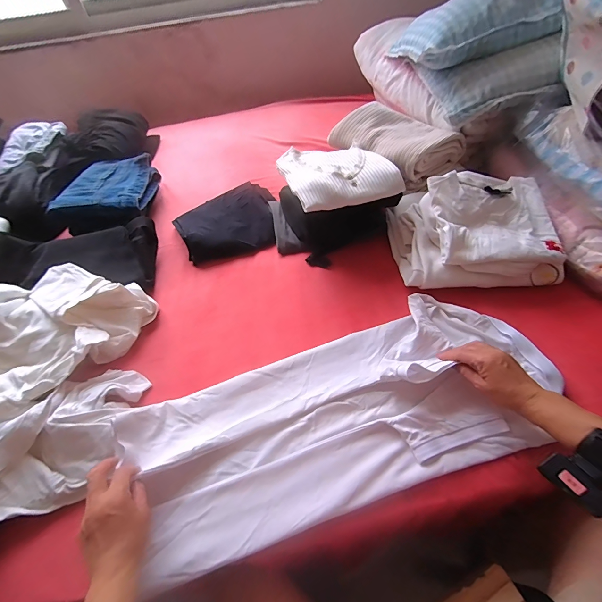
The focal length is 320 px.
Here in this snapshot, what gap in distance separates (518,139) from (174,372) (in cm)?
91.4

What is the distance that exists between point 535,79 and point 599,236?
0.353 m

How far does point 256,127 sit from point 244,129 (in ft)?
0.143

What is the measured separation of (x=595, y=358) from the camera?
57.0 cm

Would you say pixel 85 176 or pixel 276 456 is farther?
pixel 85 176

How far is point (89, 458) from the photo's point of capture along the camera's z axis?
492mm

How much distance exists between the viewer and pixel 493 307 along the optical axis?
629 millimetres

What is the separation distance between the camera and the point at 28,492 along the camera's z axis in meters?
0.474

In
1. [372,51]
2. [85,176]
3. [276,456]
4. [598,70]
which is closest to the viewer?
[276,456]

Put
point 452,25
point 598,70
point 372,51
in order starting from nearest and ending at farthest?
point 598,70
point 452,25
point 372,51

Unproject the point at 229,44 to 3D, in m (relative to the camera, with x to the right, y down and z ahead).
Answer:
(-0.267, -0.965, 1.204)

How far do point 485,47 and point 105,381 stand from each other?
1067 mm

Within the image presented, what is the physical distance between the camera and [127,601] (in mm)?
344

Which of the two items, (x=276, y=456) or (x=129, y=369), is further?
(x=129, y=369)

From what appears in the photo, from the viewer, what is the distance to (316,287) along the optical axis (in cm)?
69.5

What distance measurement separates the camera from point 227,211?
80.2 cm

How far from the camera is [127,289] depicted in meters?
0.639

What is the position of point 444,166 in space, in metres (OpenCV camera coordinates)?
(0.367, -0.344, 0.822)

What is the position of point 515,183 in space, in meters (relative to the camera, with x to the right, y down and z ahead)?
(0.471, -0.257, 0.704)

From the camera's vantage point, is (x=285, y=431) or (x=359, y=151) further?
(x=359, y=151)

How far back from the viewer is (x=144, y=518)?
1.368ft

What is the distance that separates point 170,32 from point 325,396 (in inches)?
54.77

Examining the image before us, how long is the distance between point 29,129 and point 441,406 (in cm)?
131.9
